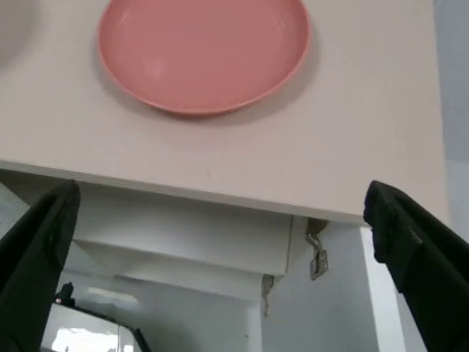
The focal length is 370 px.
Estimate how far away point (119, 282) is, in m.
1.006
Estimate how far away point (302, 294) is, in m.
0.443
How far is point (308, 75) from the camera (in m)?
0.293
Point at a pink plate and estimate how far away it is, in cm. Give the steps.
Pixel: (202, 52)
Endpoints: (101, 55), (303, 55)
Size in the image = 303 − 101 = 202 px
Actual size ≈ 15.8 cm
Distance from the camera = focal length × actual size / size in the image = 370 × 15.8 / 202 = 28.9 cm
